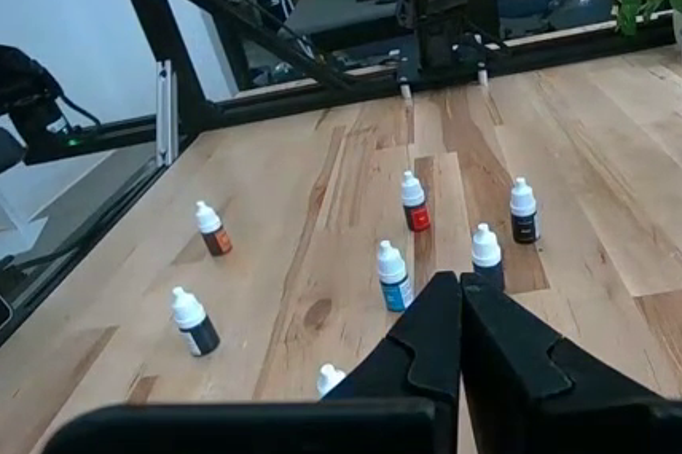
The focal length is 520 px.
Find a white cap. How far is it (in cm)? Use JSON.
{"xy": [485, 241], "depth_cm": 32.0}
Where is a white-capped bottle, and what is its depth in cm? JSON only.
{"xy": [523, 199], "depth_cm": 36.1}
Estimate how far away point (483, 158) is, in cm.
50.9
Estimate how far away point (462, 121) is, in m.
0.603
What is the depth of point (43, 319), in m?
0.411
